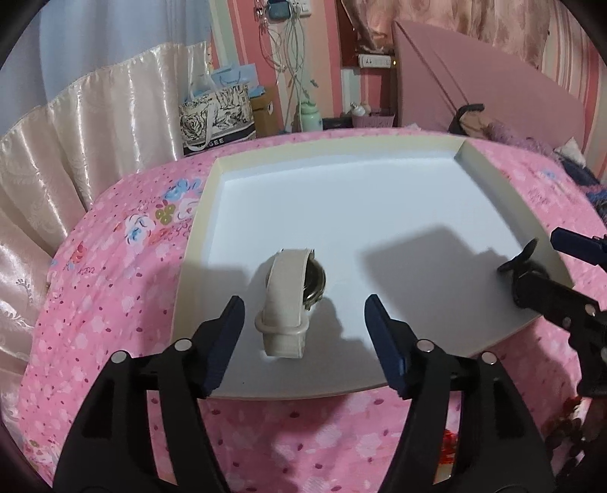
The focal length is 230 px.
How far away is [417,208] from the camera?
0.219 meters

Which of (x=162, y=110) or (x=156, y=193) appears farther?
(x=162, y=110)

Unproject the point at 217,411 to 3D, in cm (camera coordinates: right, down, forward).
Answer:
(-5.7, 11.3, 12.1)

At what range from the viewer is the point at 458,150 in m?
0.259

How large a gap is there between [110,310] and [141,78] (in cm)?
52.0

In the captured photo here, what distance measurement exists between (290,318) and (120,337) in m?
0.168

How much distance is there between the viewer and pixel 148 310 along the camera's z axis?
17.1cm

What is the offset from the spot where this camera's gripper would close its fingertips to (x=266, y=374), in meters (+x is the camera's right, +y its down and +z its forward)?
(-0.024, 0.051, 0.005)

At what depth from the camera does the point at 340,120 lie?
3.323 ft

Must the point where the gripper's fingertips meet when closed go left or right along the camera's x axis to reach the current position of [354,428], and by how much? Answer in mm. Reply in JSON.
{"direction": "right", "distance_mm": 32}

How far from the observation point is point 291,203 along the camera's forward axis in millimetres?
242

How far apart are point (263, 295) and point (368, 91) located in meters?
1.105

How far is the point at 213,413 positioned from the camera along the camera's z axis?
0.120 meters

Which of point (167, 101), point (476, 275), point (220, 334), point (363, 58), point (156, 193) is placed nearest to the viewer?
point (220, 334)

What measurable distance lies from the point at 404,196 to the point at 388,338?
191mm

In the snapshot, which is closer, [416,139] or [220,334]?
[220,334]

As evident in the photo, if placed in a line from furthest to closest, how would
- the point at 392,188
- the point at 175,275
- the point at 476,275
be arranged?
the point at 392,188 > the point at 175,275 > the point at 476,275

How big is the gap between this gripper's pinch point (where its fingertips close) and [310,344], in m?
0.037

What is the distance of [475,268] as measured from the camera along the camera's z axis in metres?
0.165

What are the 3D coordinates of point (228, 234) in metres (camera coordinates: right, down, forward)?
(-0.072, -0.009, 0.223)

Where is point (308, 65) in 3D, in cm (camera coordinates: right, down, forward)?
(2.5, -79.3, 82.6)

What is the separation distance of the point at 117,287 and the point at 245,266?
14.8cm

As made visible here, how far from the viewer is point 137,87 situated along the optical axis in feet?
1.152

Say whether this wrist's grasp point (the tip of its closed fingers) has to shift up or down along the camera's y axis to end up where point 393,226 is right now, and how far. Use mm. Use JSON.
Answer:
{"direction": "up", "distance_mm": 50}

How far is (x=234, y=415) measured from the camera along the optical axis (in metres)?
0.120

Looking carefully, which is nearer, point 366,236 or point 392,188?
point 366,236

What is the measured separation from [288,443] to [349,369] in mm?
64
